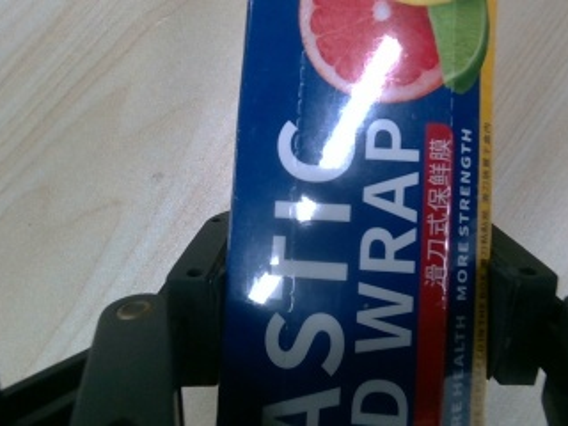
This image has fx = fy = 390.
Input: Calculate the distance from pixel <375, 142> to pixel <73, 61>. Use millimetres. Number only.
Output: 108
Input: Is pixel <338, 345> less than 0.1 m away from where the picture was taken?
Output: yes
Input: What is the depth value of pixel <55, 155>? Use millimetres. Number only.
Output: 123
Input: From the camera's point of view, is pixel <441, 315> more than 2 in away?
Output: yes
